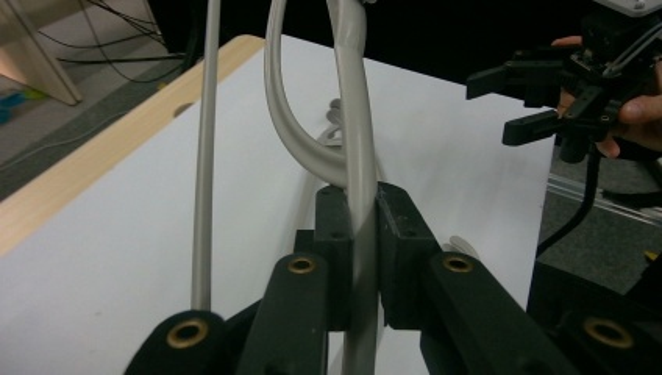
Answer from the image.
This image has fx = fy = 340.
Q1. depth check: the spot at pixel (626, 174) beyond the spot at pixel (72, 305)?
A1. Yes

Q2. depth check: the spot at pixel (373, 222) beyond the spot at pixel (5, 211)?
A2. No

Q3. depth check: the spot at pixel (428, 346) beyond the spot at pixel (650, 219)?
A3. No

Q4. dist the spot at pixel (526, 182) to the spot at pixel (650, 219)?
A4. Looks like 1123mm.

